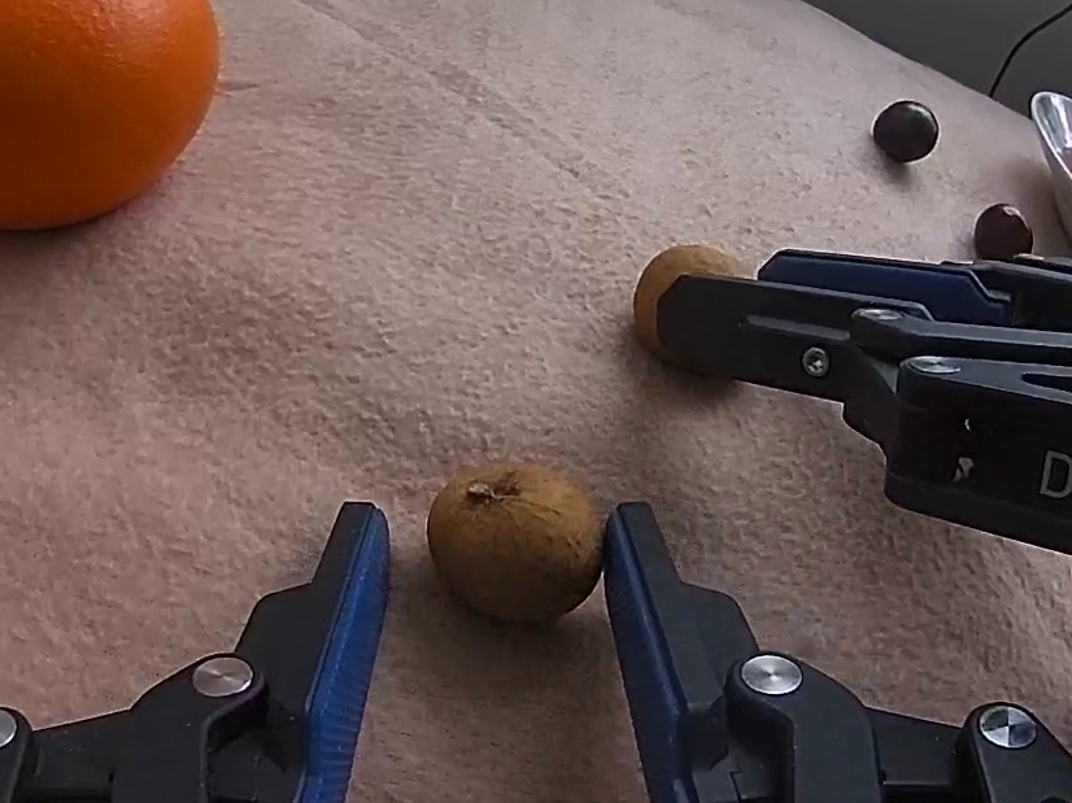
Of the two ends of the x-interval covering the big orange @ (55, 69) and the small brown fruit @ (515, 537), which, right or left, is set by the small brown fruit @ (515, 537)?
right
If the big orange @ (55, 69) were pushed toward the right edge of the photo, would it get horizontally farther from the small brown fruit @ (515, 537)?
no
Which side of centre, left or right, is the only one the part of the plate @ (1071, 127) is present in?
right
